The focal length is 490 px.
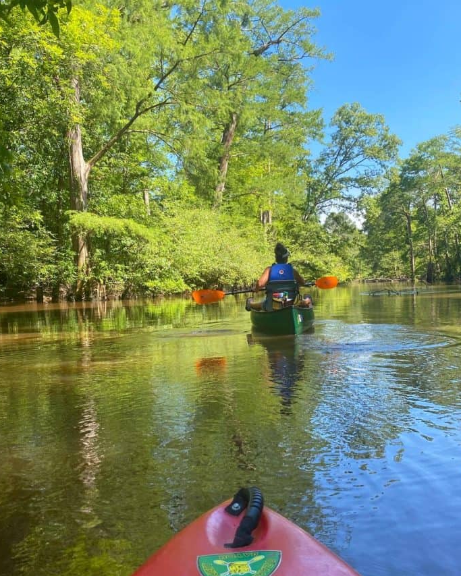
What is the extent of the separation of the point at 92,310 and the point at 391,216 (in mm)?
42468

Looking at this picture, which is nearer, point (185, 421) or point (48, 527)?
point (48, 527)

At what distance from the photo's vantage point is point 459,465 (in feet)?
9.71

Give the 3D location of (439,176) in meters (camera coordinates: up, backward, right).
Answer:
(10.78, -46.63, 20.13)

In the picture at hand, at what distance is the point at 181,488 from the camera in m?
2.79

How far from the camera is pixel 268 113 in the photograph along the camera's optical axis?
29985 millimetres

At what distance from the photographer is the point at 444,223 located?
4609 centimetres

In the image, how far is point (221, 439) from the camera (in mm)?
3625

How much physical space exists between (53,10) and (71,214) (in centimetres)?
1635

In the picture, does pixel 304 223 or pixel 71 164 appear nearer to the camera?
pixel 71 164

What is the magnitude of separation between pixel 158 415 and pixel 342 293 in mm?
25282

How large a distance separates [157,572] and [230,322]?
433 inches

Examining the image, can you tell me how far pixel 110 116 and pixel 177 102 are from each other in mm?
2698

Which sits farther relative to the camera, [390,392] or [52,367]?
[52,367]

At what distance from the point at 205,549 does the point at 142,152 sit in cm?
2280

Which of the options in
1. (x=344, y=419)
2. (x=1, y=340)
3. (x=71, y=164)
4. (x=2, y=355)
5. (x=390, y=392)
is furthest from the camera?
(x=71, y=164)

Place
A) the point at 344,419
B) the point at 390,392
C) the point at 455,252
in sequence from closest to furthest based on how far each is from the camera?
1. the point at 344,419
2. the point at 390,392
3. the point at 455,252

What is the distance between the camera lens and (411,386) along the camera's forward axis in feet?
16.5

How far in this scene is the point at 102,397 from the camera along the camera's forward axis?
5.00m

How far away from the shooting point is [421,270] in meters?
57.5

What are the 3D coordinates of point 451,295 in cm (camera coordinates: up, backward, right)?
(-34, -2103, 963)

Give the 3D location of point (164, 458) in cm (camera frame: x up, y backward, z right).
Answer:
(-114, -328, -44)

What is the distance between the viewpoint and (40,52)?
15401 millimetres
